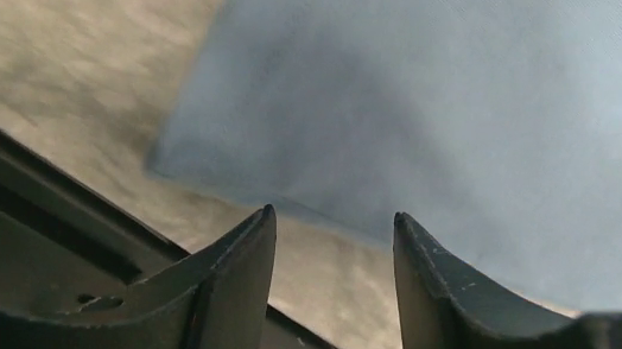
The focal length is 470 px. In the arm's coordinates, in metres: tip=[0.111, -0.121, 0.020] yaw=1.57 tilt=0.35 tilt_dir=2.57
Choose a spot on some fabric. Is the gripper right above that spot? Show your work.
Fabric: at (483, 55)
Spot straight below the gripper: (325, 189)
Gap right in the image ≈ 0.050 m
Gap up in the image ≈ 0.046 m
Image right, in the arm's axes = (cos(yaw), sin(yaw)) = (cos(1.57), sin(1.57)) = (0.001, 1.000)
Image up, in the arm's axes = (-sin(yaw), cos(yaw)) = (-1.000, 0.001)
Move = gap right · image right + gap up · image up = 0.050 · (0.001, 1.000) + 0.046 · (-1.000, 0.001) = (-0.046, 0.050) m
New position = tip + move = (0.111, -0.121) + (-0.046, 0.050) = (0.065, -0.071) m
Length of the move = √((-0.046)² + 0.050²) = 0.068 m
Lined up (within 0.02 m)? 0.068 ≥ 0.02, so no
